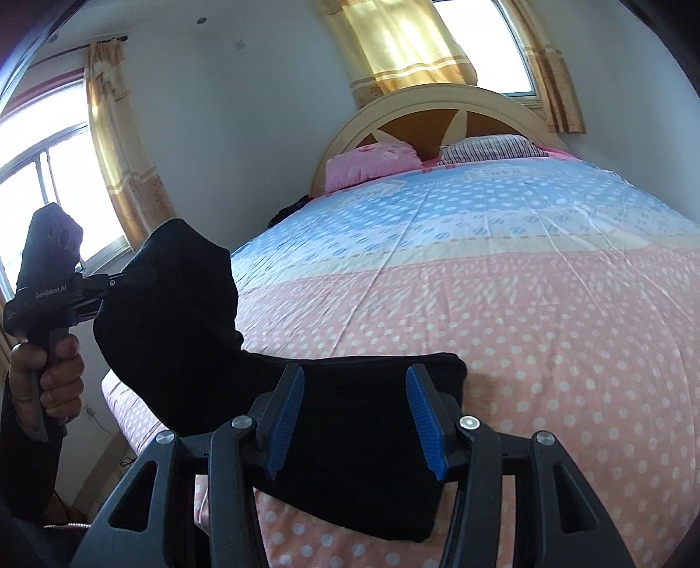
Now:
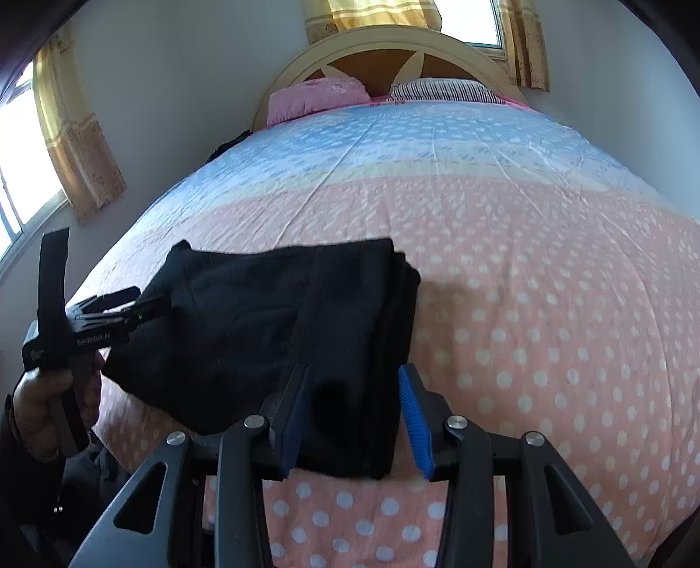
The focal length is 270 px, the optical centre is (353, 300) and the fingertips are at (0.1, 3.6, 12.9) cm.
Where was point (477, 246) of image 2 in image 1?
[527, 336]
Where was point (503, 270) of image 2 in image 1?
[549, 359]
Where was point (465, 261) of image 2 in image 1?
[515, 352]
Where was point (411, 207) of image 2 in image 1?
[468, 294]
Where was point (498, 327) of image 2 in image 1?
[539, 415]
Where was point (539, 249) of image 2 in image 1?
[583, 331]
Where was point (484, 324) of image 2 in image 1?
[527, 414]
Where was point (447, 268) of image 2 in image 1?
[498, 361]
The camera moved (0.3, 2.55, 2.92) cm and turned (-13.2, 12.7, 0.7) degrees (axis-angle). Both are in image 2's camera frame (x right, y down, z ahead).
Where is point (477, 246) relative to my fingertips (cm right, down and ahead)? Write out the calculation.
Same point in image 1: (527, 336)
Lens distortion: too large to triangulate
Depth by eye ~ 21.1 cm
Right of the camera ~ 10.7 cm
Down from the camera ~ -4.6 cm
Offset = (right, down, depth) - fingertips = (10.7, -4.6, 21.1) - (0.1, 3.6, 12.9) = (10.6, -8.2, 8.2) cm
Is that point where the fingertips would close? no
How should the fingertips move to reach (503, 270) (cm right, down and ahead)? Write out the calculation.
Same point in image 1: (549, 359)
Lens distortion: too large to triangulate
Depth by eye ~ 18.4 cm
Right of the camera ~ 11.6 cm
Down from the camera ~ -2.3 cm
Offset = (right, down, depth) - fingertips = (11.6, -2.3, 18.4) - (0.1, 3.6, 12.9) = (11.5, -5.9, 5.5) cm
Is that point where the fingertips would close? no
